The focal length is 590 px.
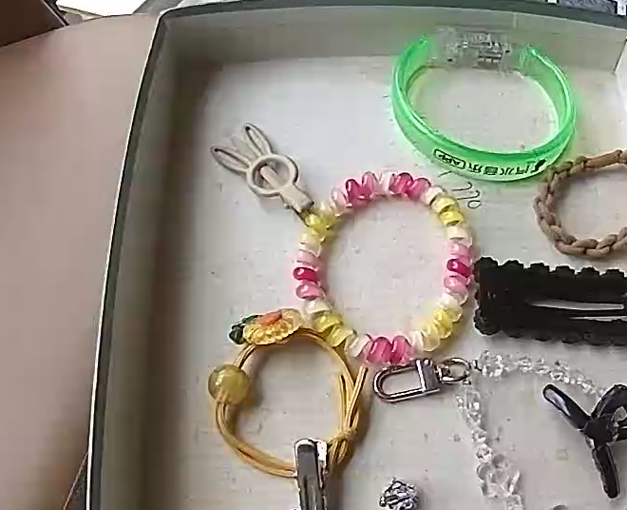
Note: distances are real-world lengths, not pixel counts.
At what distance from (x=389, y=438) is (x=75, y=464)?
0.216m

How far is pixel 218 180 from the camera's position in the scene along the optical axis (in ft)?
0.765

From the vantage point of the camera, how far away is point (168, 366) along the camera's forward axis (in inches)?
7.93

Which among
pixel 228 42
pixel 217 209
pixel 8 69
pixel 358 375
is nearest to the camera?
pixel 358 375

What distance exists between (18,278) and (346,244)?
262 mm

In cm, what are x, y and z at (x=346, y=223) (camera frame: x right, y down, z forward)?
(1.2, -1.2, 21.8)

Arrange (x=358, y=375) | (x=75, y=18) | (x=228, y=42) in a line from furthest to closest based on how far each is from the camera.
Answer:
(x=75, y=18)
(x=228, y=42)
(x=358, y=375)

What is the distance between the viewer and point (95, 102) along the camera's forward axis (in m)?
0.427

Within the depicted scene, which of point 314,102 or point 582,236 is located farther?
point 314,102

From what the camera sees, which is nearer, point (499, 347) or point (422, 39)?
point (499, 347)

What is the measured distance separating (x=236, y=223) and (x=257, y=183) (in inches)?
0.71

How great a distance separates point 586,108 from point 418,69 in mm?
77

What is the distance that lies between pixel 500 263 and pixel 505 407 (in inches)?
2.09

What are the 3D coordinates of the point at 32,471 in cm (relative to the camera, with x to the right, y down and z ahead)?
(-17.1, 12.4, 30.8)

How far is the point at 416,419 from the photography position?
7.34 inches

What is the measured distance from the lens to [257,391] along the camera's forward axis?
0.195 metres

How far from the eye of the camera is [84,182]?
0.394 m

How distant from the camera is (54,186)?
39.6 centimetres

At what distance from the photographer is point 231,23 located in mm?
241

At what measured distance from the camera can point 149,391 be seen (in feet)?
0.647

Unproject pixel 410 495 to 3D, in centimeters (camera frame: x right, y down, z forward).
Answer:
(3.2, 7.6, 17.4)

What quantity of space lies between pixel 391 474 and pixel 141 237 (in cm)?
12.0

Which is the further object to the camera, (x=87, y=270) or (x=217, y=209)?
(x=87, y=270)
